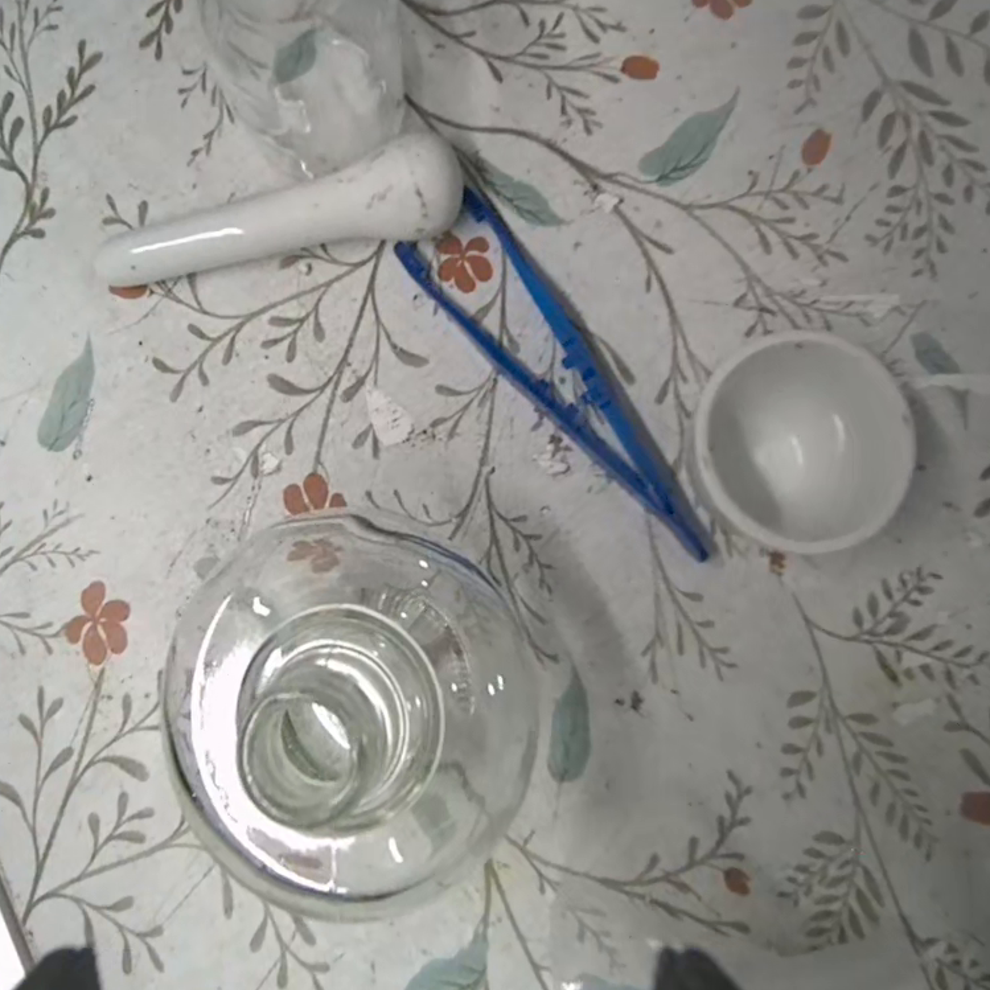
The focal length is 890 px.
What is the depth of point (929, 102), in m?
0.228
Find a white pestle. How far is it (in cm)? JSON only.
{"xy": [393, 197], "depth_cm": 21.8}
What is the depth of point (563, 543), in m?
0.228
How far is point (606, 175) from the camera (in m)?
0.235
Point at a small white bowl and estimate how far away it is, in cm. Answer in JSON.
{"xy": [808, 439], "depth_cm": 20.0}
